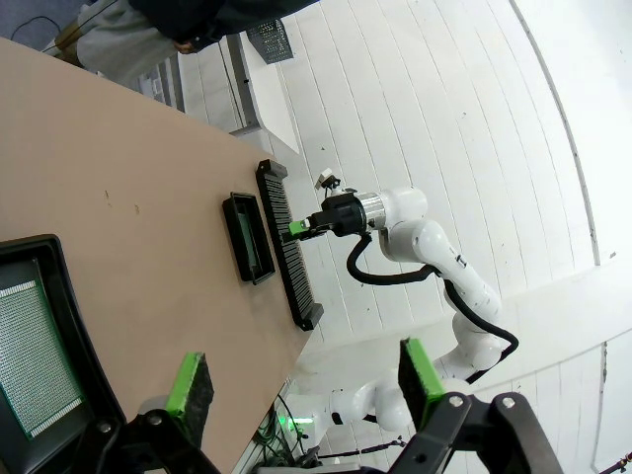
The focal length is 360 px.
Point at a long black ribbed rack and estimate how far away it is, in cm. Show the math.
Location: (271, 173)
Edges: (267, 160), (311, 329)
Size in the image = √((311 − 267)² + (329 − 160)²) = 175 px
True size ≈ 46.8 cm
Distance = focal length × true size / size in the image = 360 × 46.8 / 175 = 96.3 cm
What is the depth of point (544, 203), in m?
1.89
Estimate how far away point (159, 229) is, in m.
0.46
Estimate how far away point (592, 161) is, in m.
1.79
